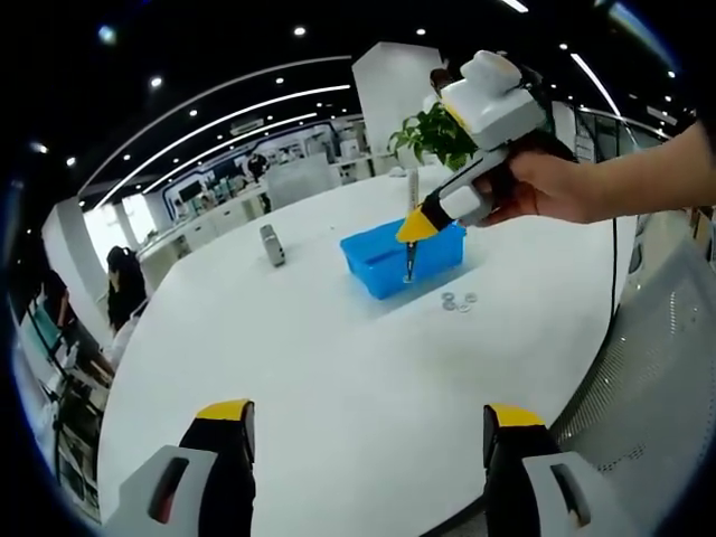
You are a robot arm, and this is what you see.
Q1. i need the depth for point (263, 432)
Reply in plain English.
A1. The distance between the lens and point (263, 432) is 0.19 meters.

Q2. What depth does the camera see point (379, 150) at? Reply in plain English.
A2. The distance from the camera to point (379, 150) comes out to 3.14 meters.

Q3. In this picture, how far from the camera is point (457, 342)? Reply in plain English.
A3. Looking through the camera, point (457, 342) is about 0.24 meters away.

Q4. From the camera's point of view, is point (318, 139) more than 9.2 meters away? Answer yes or no.
A4. no

Q5. At what distance from the camera does point (341, 122) appear? Reply in plain English.
A5. From the viewpoint of this photo, point (341, 122) is 4.27 meters away.

